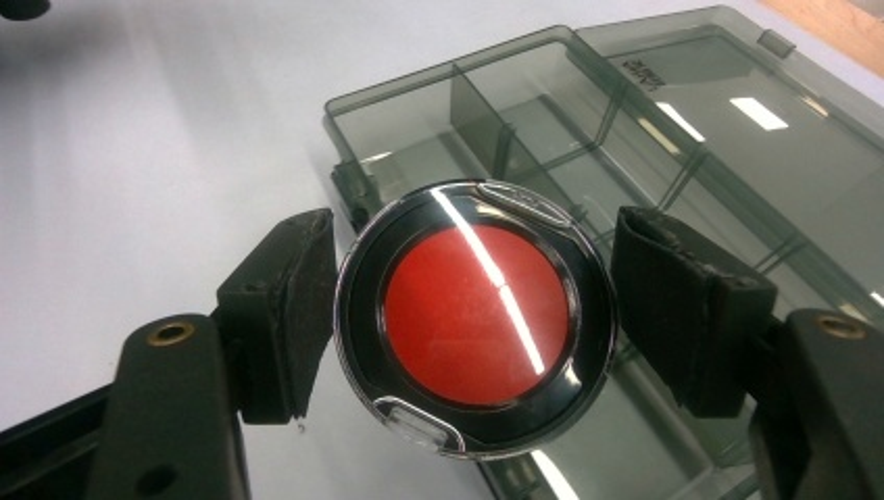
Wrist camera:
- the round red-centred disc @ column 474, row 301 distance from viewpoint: 8.8 centimeters
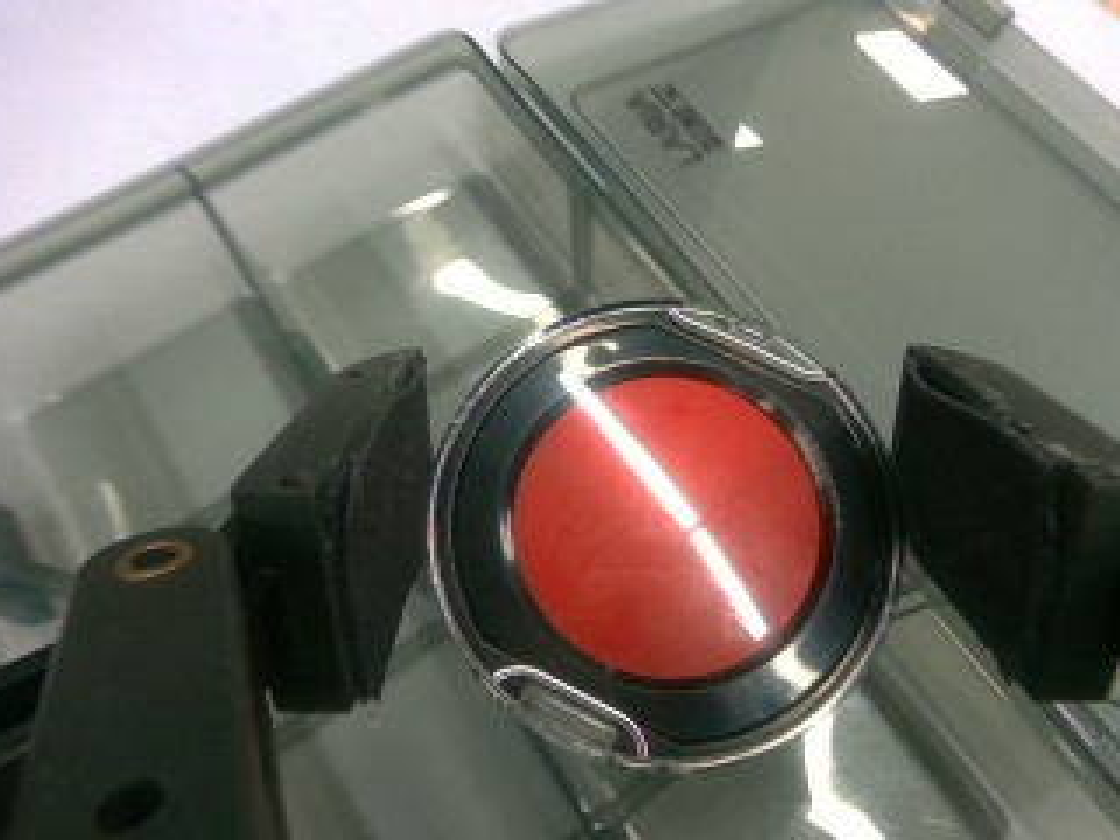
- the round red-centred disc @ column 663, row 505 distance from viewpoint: 8.8 centimeters
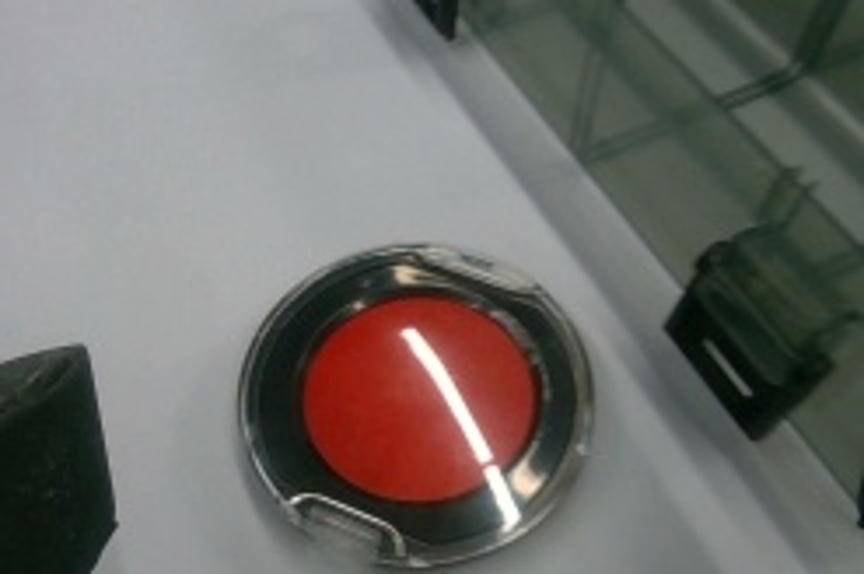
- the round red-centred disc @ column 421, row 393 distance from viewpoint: 13.3 centimeters
